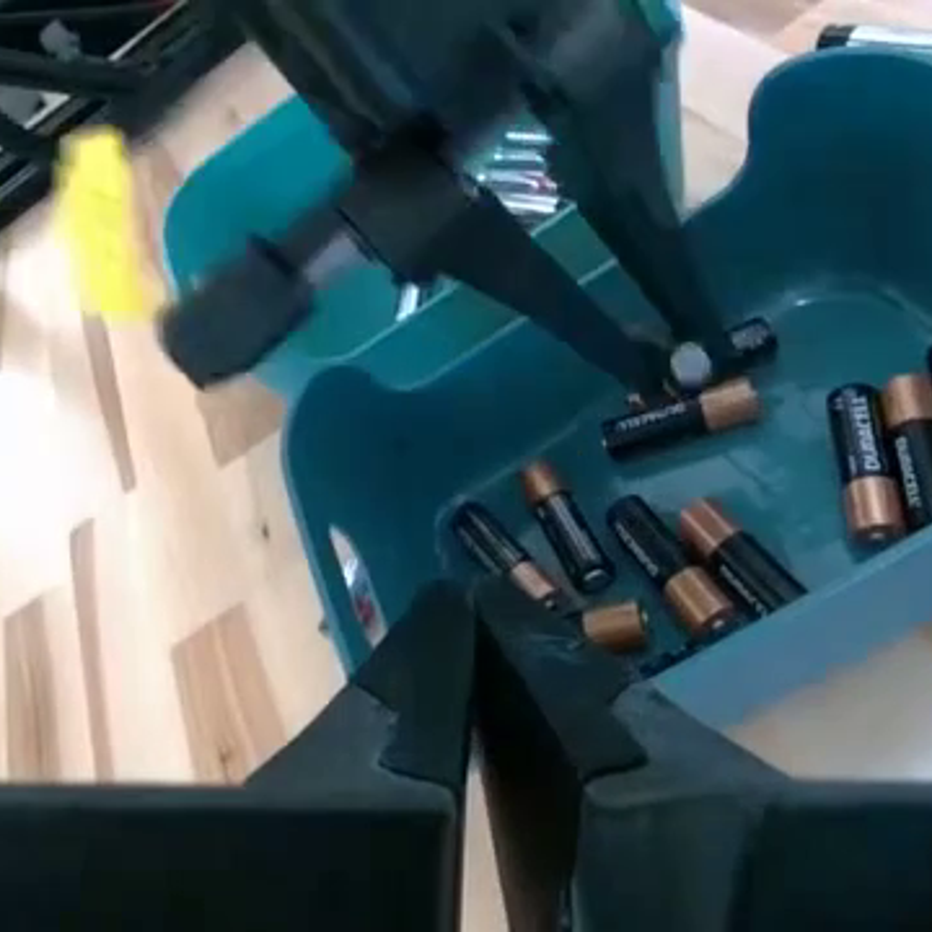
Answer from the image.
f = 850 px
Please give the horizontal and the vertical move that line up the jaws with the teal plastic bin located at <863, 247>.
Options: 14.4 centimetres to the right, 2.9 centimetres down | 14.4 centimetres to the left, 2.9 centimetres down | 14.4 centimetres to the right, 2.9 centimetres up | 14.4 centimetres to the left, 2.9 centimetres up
14.4 centimetres to the right, 2.9 centimetres up
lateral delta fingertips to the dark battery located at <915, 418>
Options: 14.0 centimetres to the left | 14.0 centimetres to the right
14.0 centimetres to the right
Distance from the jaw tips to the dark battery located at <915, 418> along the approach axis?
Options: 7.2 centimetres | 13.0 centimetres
13.0 centimetres
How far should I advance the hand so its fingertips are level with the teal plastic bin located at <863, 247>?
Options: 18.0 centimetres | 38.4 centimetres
18.0 centimetres
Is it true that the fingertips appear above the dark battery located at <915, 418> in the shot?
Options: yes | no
no
